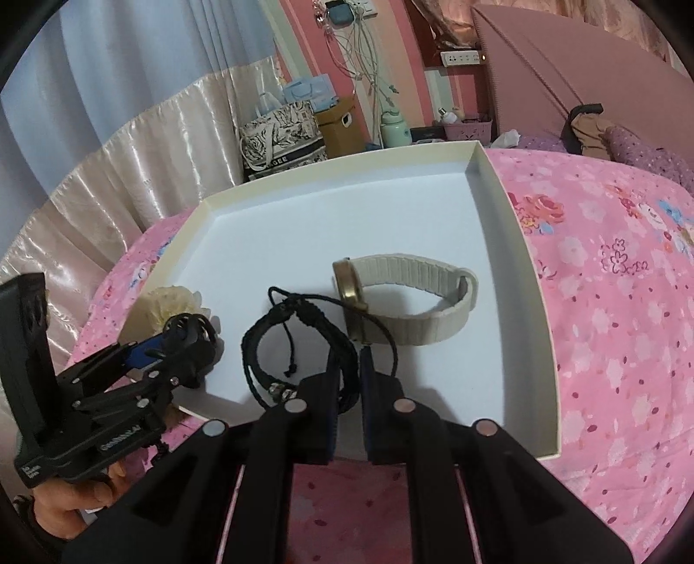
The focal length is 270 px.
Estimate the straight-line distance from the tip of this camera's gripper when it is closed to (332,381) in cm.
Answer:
4.1

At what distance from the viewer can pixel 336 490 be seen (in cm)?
10.4

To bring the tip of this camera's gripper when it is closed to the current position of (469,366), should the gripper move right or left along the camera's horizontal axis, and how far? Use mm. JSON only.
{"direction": "right", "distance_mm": 62}

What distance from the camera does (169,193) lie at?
53.3 centimetres

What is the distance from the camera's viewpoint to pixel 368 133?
1.03 metres

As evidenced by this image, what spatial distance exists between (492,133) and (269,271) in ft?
3.34

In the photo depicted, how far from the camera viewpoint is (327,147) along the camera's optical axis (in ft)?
2.70

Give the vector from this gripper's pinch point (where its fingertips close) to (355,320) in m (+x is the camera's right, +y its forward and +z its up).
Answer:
(0.003, 0.001, 0.019)

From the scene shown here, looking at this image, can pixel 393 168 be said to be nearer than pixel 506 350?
No

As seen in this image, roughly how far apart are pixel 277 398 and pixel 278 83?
1223mm

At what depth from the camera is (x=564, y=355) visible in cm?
10.5

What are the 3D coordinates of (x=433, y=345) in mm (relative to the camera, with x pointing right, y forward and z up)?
(46, 137, -33)

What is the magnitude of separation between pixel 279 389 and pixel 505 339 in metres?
0.12

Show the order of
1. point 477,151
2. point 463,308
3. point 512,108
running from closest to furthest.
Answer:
point 463,308 → point 477,151 → point 512,108

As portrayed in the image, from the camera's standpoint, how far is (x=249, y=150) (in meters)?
0.68

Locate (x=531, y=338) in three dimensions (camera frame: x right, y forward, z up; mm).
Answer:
(88, 104, -26)

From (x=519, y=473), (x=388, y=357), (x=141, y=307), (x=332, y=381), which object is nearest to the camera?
(x=519, y=473)

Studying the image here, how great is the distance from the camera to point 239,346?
0.18 m

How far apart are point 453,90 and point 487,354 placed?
108.8 centimetres

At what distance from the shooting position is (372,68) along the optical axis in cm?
78.5

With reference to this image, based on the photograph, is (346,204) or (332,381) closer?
(332,381)

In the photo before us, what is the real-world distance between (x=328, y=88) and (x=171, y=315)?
3.472 feet

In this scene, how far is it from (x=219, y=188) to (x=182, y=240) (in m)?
0.44

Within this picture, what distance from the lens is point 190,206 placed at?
0.61 metres

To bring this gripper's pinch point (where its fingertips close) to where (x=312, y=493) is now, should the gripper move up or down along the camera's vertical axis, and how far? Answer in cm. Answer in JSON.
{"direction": "down", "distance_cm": 7.0}

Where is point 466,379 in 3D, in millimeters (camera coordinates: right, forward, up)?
(60, 120, -48)
